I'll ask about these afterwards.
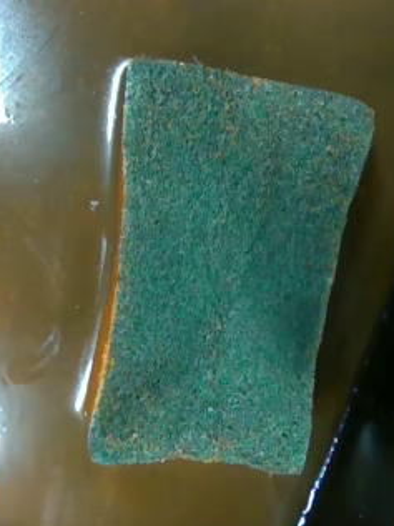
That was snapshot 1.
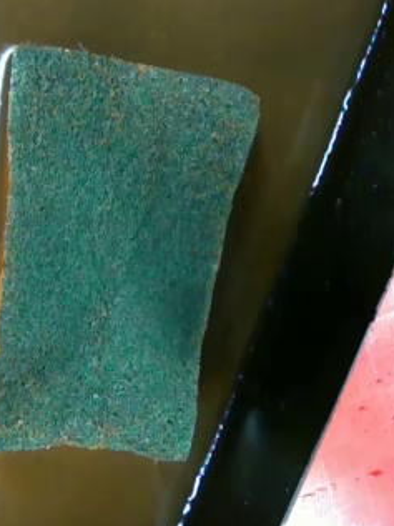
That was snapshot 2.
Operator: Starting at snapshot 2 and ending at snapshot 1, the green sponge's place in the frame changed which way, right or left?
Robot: right
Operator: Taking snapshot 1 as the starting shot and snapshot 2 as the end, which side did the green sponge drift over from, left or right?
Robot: right
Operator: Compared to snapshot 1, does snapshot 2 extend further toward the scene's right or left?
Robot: right
